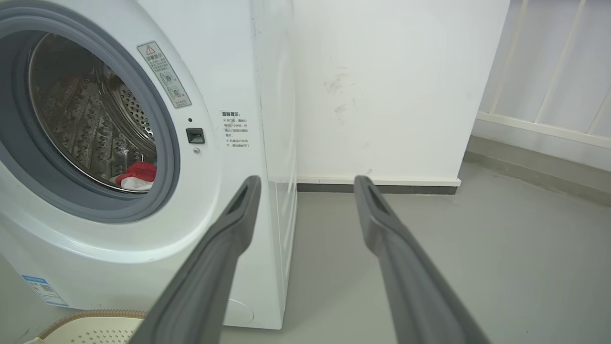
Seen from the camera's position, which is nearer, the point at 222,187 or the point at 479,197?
the point at 222,187

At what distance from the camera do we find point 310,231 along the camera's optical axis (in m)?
0.85

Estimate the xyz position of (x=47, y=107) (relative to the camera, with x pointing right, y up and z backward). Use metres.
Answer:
(-0.595, 0.142, -0.512)

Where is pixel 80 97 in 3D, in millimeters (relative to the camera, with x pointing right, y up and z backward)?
(-609, 194, -613)

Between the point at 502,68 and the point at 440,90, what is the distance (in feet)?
2.53

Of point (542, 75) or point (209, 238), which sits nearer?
point (209, 238)

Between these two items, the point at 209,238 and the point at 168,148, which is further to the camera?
the point at 168,148

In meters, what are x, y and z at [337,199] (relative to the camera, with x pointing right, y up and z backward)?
(0.140, -0.130, -1.024)

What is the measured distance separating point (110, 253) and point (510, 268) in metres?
1.04

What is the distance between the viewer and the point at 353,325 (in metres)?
0.56

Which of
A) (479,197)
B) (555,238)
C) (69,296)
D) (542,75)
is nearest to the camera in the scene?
(69,296)

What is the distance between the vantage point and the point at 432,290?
6.2 centimetres

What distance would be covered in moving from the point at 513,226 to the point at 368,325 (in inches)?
27.32

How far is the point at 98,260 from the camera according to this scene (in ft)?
1.47

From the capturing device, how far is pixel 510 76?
1.25m

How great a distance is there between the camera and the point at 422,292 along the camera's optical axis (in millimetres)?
62

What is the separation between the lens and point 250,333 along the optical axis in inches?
21.49

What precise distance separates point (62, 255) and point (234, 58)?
0.54 metres

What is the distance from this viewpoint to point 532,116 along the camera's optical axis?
125.4 centimetres

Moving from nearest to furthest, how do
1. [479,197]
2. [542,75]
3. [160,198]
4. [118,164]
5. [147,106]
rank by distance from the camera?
[147,106] < [160,198] < [118,164] < [479,197] < [542,75]

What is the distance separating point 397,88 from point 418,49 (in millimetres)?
138

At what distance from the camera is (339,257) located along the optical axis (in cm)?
74.3

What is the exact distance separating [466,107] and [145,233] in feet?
3.52
